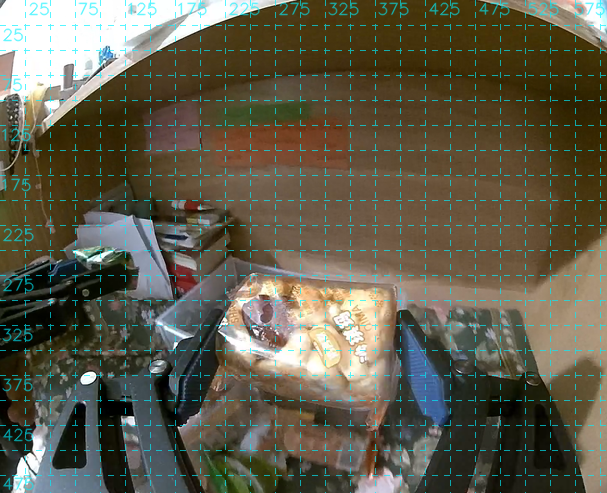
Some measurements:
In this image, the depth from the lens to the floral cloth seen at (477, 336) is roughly 295 millimeters.
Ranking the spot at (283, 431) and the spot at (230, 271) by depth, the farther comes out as the spot at (230, 271).
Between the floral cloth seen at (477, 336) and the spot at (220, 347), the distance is 352 millimeters.
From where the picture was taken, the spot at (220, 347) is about 98 millimeters away.
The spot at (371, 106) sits 276 millimeters from the camera.
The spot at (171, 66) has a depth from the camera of 160 millimeters.
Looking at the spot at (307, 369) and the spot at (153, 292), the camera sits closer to the spot at (307, 369).
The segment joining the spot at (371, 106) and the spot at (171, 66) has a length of 224 millimeters.
